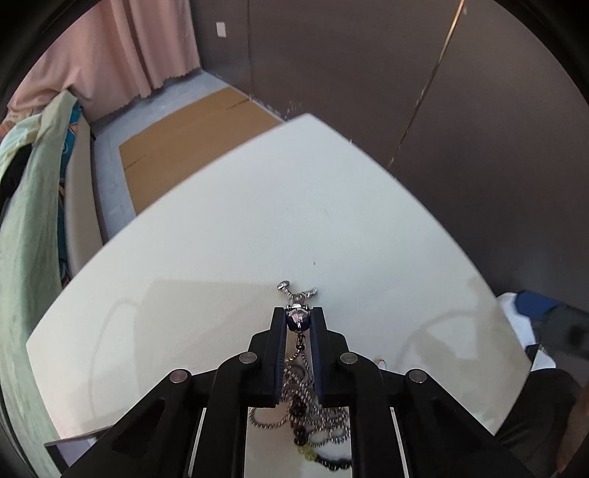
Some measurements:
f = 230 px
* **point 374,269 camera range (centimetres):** 14.9
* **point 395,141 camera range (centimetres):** 49.8
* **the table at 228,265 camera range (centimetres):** 14.8
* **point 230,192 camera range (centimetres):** 16.7
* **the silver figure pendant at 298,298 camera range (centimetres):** 14.0
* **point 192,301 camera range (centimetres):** 13.8
